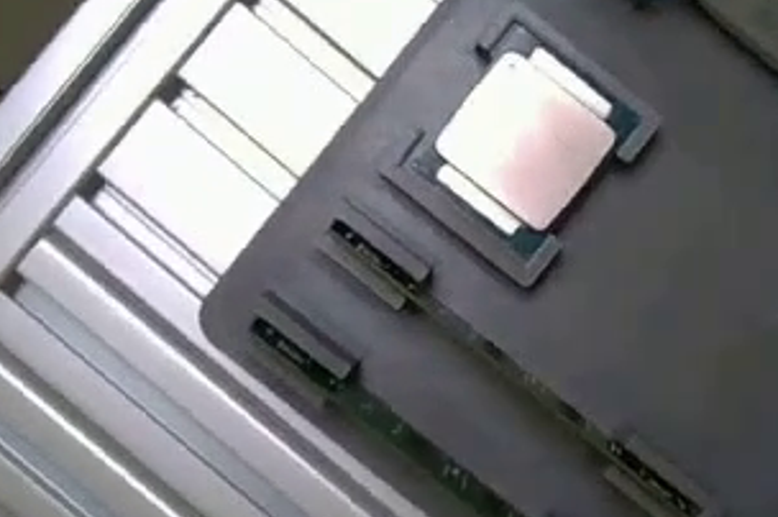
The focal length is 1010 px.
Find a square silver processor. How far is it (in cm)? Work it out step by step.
Position in the image: (525, 139)
Edges: (471, 95), (583, 185)
Apparent span = sqrt((583 - 471)**2 + (185 - 95)**2) = 144 px
True span ~ 4.2 cm
Distance from the camera = focal length * true span / apparent span = 1010 * 4.2 / 144 = 29.5 cm
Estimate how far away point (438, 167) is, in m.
0.301
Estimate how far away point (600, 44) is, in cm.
30.9
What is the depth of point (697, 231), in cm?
31.0
